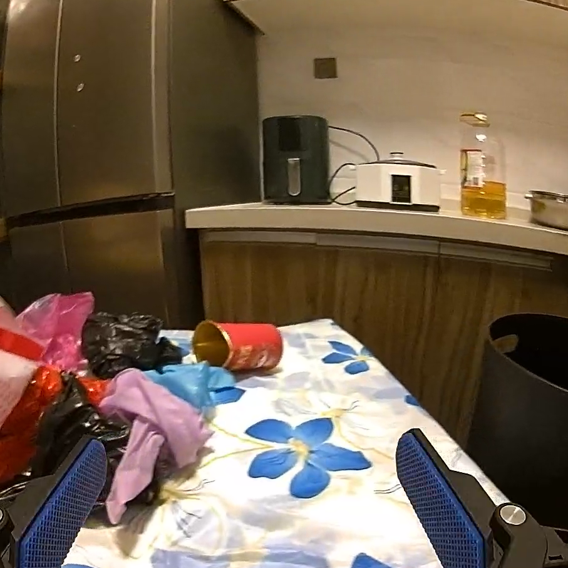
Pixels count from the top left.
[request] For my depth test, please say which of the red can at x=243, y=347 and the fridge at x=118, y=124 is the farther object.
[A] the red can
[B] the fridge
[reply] B
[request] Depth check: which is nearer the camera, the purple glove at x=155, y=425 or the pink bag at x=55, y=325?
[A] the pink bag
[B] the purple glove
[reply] B
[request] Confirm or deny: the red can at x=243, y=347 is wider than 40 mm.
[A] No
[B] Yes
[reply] B
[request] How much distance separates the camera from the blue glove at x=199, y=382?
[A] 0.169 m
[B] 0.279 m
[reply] B
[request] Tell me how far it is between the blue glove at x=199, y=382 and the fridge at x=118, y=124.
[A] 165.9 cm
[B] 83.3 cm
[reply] B
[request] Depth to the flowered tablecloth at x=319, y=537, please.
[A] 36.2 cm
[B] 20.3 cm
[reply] B
